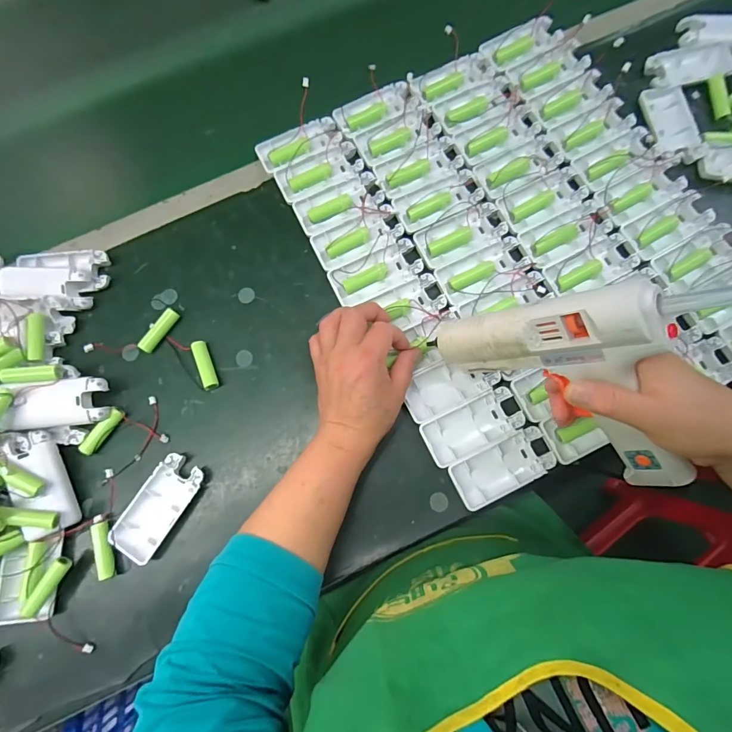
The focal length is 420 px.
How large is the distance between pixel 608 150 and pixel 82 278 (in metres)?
0.586

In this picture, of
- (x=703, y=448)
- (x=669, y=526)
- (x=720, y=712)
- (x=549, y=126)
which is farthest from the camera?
(x=669, y=526)

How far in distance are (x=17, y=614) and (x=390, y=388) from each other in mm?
384

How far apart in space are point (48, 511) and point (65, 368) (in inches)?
5.19

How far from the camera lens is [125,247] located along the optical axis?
0.463m

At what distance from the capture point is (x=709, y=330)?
417 millimetres

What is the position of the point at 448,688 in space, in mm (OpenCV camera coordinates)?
(46, 179, 234)

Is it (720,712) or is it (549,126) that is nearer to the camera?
(720,712)

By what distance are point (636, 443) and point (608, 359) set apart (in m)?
0.078

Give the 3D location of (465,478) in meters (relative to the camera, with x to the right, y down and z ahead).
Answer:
(0.093, 0.106, 0.395)

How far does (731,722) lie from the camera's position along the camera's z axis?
18.7 centimetres

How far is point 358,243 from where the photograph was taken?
0.448m

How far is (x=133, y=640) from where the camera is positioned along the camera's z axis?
381 millimetres

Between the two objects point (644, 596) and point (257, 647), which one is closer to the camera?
point (644, 596)

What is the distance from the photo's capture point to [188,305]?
446mm

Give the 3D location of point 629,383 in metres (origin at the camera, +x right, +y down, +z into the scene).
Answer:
(0.183, 0.012, 0.292)

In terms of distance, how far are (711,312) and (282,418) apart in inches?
17.45

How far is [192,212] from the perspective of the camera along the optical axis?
47.5 centimetres

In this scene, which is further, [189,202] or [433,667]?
[189,202]

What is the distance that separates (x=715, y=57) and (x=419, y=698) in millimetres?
729

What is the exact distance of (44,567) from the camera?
38.4cm

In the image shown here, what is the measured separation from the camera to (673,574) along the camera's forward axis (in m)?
0.265

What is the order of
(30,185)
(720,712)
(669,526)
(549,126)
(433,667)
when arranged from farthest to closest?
1. (669,526)
2. (30,185)
3. (549,126)
4. (433,667)
5. (720,712)
